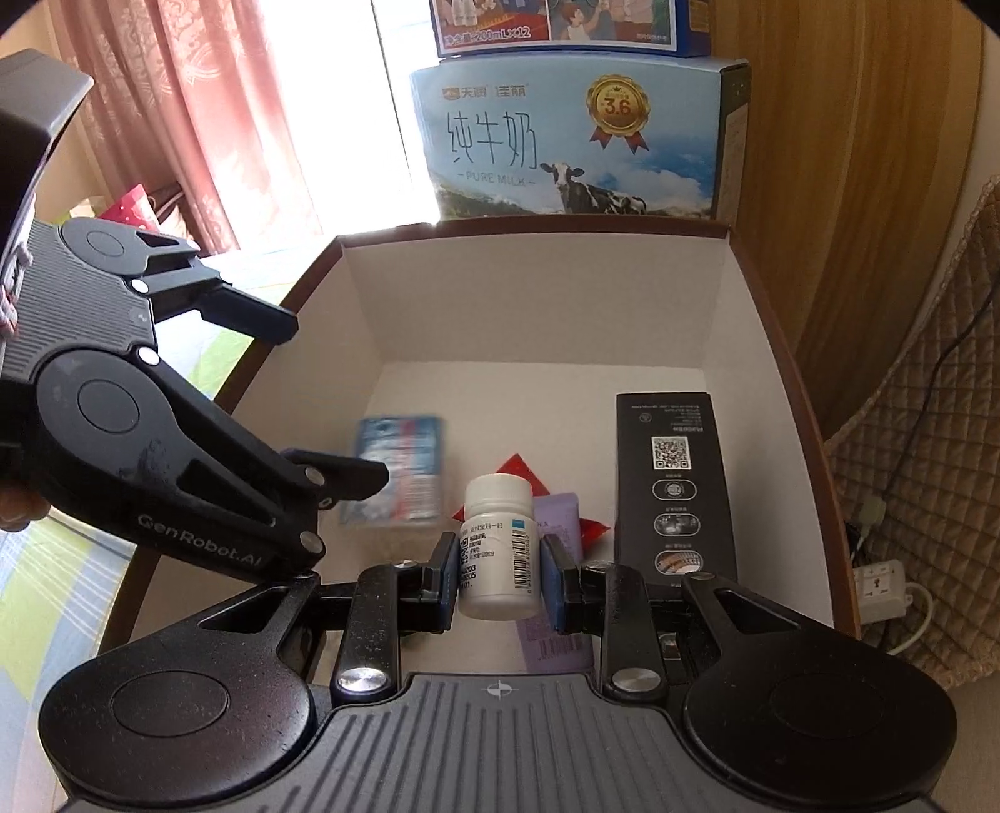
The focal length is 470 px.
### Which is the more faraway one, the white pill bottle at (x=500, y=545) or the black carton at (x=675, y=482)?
black carton

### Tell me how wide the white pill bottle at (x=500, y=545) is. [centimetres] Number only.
2.2

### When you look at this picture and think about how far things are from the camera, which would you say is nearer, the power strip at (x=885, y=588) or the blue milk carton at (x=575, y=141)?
blue milk carton

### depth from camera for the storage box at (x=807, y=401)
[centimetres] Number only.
14.3

